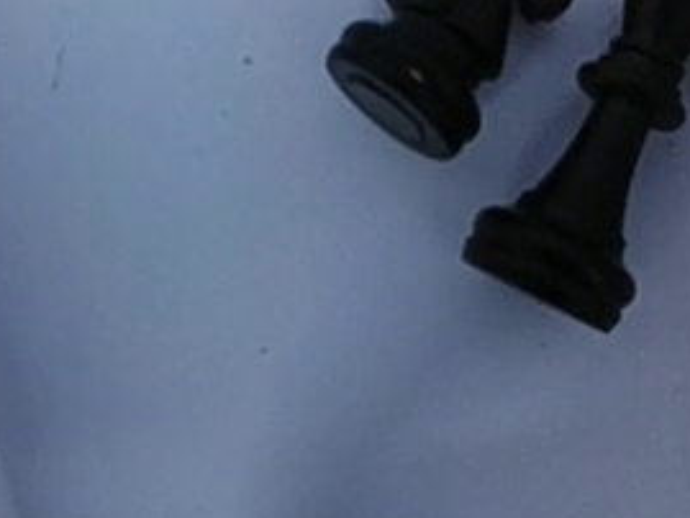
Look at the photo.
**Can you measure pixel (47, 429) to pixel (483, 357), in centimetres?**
5.6 cm.

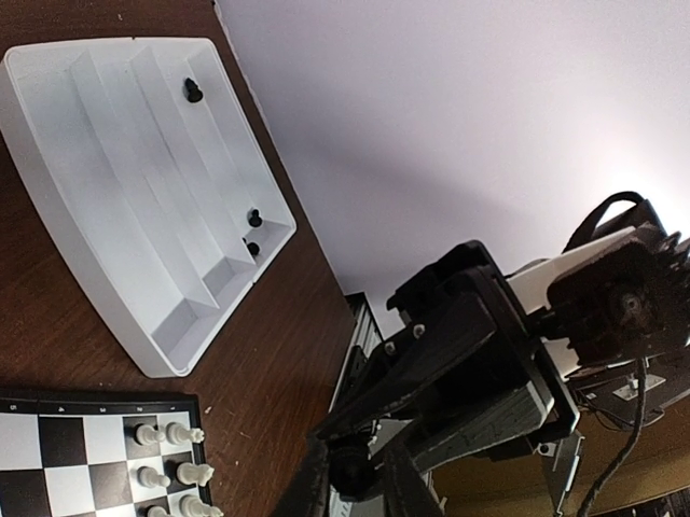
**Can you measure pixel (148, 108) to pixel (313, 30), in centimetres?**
32.6 cm.

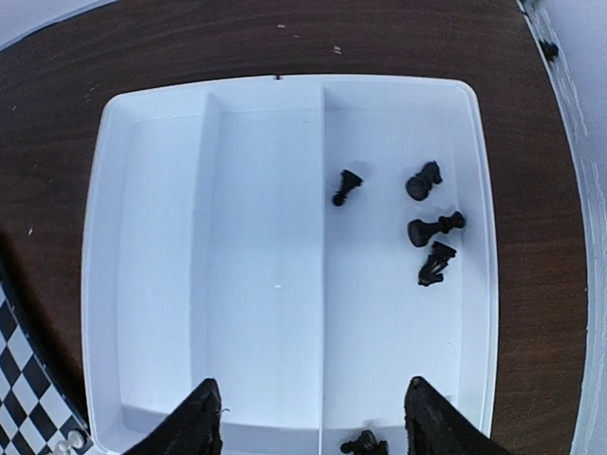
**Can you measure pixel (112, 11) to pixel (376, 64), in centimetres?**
32.0 cm.

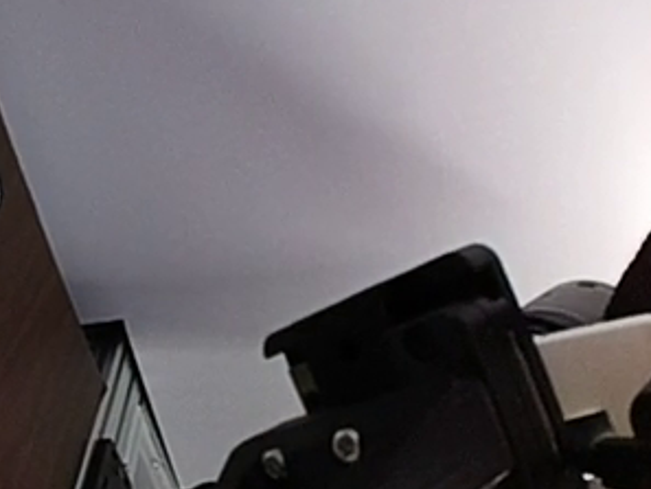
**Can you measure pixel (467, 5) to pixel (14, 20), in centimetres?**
33.7 cm.

